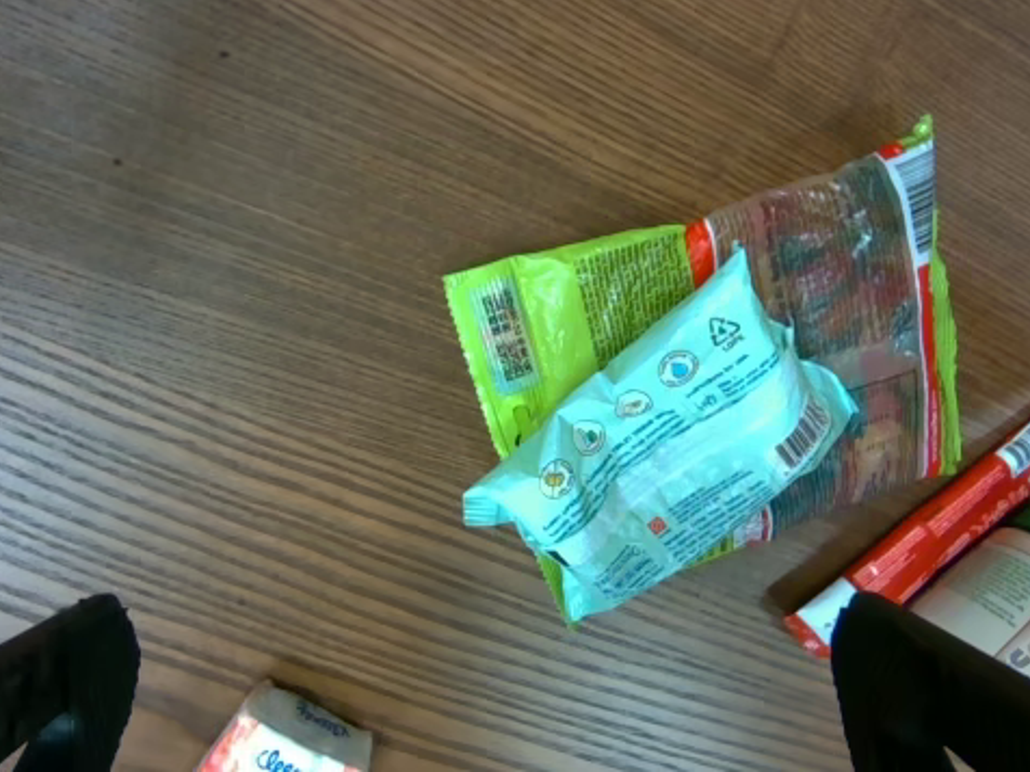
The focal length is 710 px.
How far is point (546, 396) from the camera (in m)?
0.25
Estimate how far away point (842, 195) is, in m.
0.23
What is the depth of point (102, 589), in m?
0.25
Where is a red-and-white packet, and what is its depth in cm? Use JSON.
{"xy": [955, 520], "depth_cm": 29.0}
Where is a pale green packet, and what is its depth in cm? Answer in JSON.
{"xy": [691, 429], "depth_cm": 22.6}
